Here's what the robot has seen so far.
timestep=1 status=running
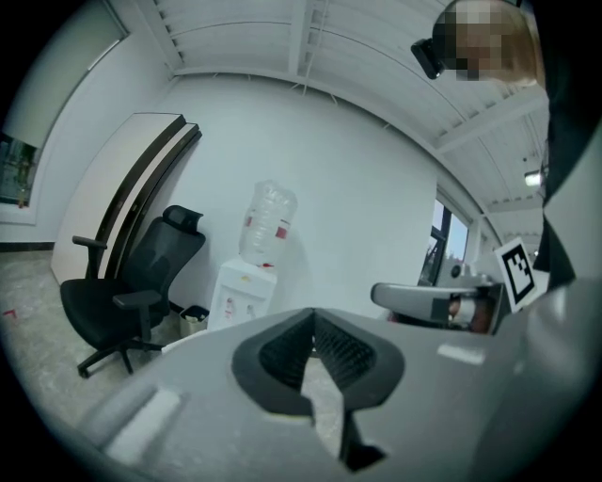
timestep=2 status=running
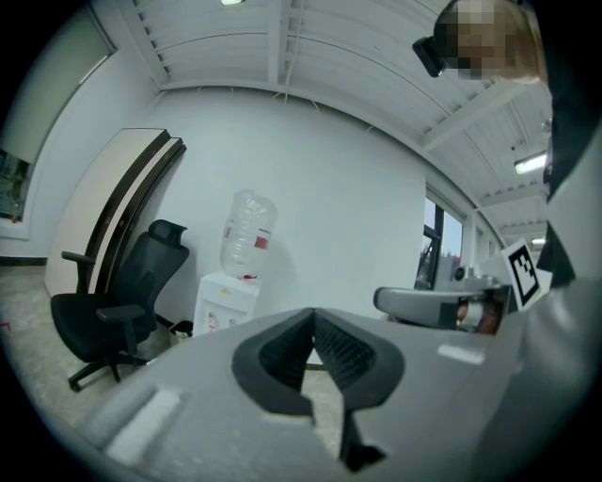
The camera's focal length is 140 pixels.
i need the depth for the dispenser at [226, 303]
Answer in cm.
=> 59.1
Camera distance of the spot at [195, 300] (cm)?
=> 95.1
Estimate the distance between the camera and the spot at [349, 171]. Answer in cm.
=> 129.2
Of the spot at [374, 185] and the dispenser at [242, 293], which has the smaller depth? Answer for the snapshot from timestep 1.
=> dispenser at [242, 293]
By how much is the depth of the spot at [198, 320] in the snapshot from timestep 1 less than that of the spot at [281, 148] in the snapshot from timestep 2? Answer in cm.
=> 29.3
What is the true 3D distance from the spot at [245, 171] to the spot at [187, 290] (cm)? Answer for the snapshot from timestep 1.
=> 117.1
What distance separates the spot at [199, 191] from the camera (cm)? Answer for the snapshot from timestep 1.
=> 102.3
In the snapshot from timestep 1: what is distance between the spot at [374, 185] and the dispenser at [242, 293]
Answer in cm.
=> 144.5
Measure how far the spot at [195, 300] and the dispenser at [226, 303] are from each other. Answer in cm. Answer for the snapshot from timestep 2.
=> 68.1
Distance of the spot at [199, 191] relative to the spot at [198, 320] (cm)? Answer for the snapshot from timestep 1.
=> 108.3
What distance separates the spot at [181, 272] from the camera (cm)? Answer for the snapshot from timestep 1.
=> 99.2
